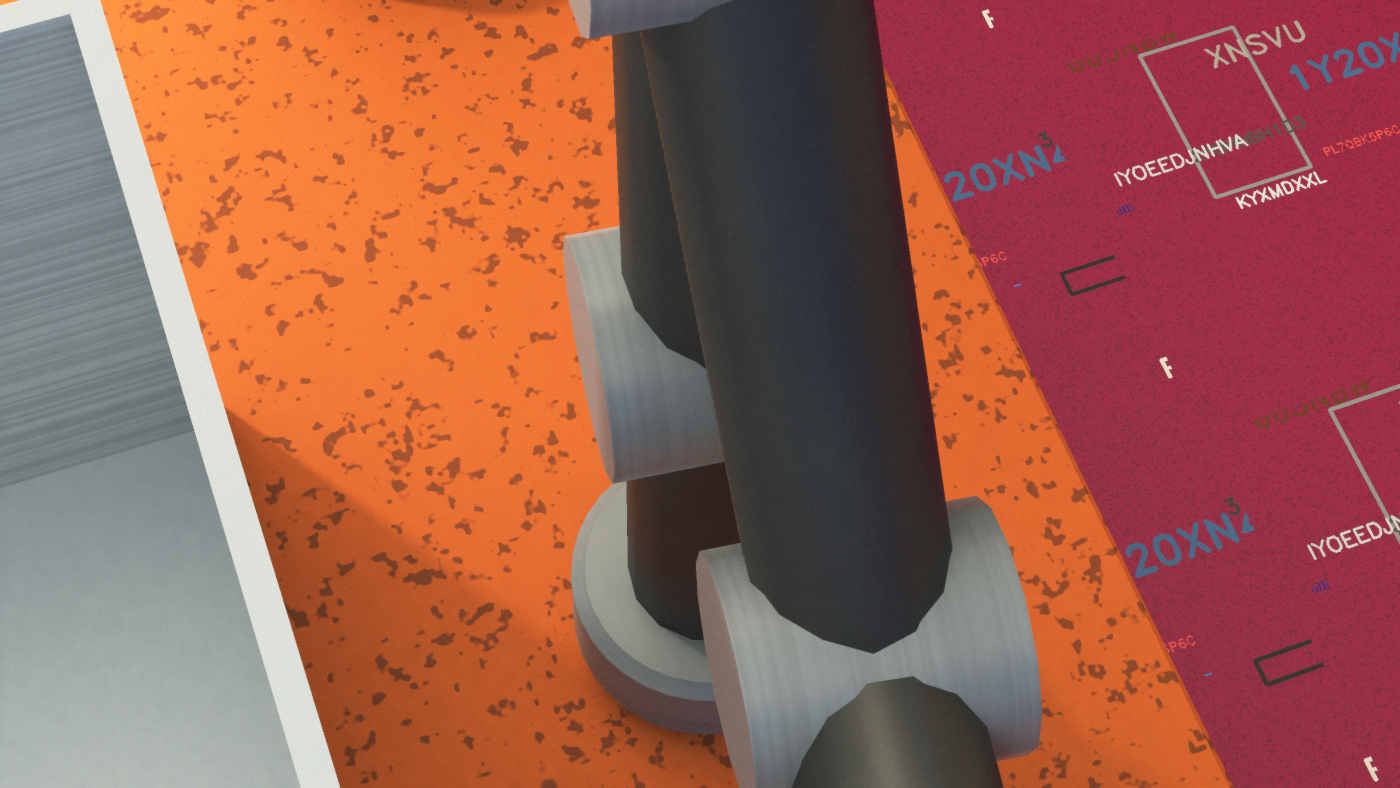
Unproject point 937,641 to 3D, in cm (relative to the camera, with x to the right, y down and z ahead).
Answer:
(5.2, 5.4, 59.9)

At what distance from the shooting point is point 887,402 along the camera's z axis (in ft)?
1.859

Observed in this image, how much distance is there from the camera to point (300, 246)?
2.861ft

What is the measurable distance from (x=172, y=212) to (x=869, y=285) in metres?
0.386

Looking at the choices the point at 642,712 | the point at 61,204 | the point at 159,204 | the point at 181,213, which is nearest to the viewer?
the point at 159,204

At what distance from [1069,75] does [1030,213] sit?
10.2 cm

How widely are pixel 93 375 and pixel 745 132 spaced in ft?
1.066

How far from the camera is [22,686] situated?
798 millimetres

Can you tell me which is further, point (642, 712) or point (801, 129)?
point (642, 712)

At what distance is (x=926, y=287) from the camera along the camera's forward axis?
0.869 metres

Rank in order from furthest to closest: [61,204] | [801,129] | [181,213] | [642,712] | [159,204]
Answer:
[181,213] → [642,712] → [61,204] → [159,204] → [801,129]

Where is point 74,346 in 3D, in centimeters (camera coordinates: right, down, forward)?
(-17.7, -1.3, 77.3)

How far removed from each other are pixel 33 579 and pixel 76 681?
1.42 inches

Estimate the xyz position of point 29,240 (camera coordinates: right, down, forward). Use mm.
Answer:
(-177, -40, 721)

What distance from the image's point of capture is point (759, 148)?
0.528 meters

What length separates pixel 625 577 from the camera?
0.783 metres

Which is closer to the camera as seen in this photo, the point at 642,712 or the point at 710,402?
the point at 710,402

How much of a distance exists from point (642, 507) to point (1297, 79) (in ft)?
3.404

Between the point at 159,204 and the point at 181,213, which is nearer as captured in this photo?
the point at 159,204

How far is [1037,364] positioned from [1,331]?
0.900m

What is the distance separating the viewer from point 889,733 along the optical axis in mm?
590

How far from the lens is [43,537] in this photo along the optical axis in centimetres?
82.0

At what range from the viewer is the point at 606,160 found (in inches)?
35.00
